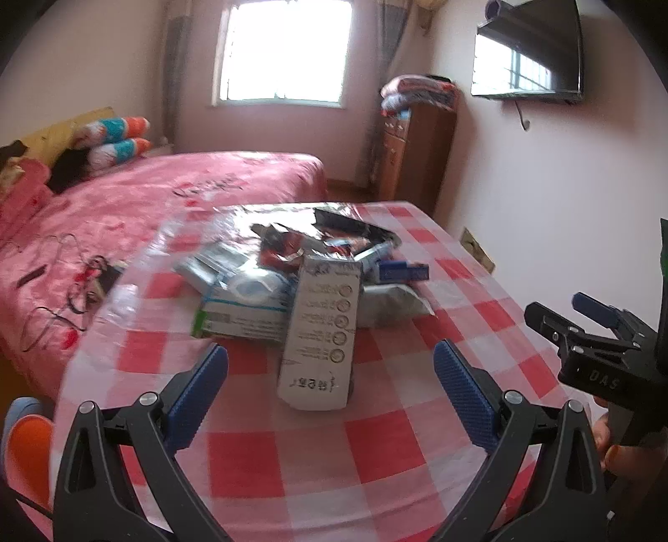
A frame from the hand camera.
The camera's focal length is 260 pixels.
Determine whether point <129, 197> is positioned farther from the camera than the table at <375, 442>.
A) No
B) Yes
B
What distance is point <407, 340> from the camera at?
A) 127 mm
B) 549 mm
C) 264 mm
C
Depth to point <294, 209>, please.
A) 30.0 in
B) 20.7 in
B
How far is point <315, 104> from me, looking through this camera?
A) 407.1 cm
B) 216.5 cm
B
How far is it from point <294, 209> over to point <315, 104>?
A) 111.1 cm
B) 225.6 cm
B
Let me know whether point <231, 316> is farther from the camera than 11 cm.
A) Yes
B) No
A
